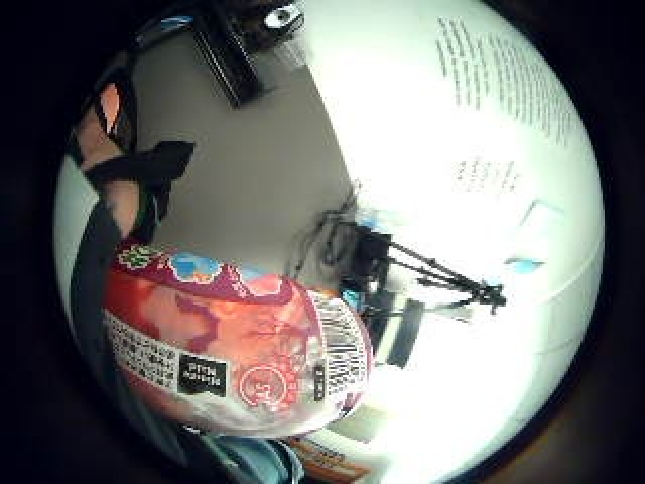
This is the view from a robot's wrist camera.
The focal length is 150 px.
**Question:** distance camera the surface at (x=343, y=271)
1: 60.4 centimeters
2: 42.2 centimeters
**Answer:** 1

**Question:** Which of the surface at (x=287, y=119) or the surface at (x=325, y=245) is the shorter distance from the camera?
1: the surface at (x=287, y=119)
2: the surface at (x=325, y=245)
**Answer:** 1

**Question:** Report the depth value at the surface at (x=234, y=186).
1: 32.3 centimeters
2: 20.7 centimeters
**Answer:** 2

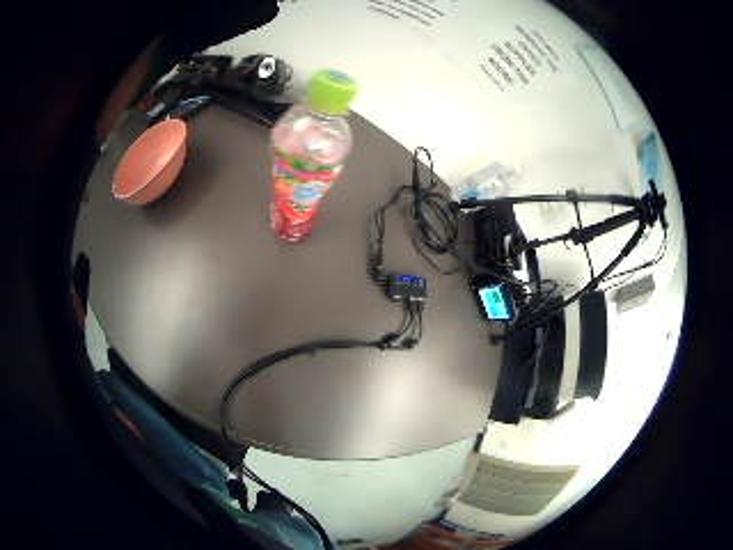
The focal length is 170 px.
**Question:** distance camera the surface at (x=280, y=260)
1: 33.6 centimeters
2: 23.2 centimeters
**Answer:** 2

**Question:** Which of the surface at (x=250, y=388) or the surface at (x=264, y=150) is the shorter distance from the camera?
1: the surface at (x=250, y=388)
2: the surface at (x=264, y=150)
**Answer:** 1

**Question:** Report the depth value at the surface at (x=308, y=145).
1: 4.5 centimeters
2: 9.1 centimeters
**Answer:** 2

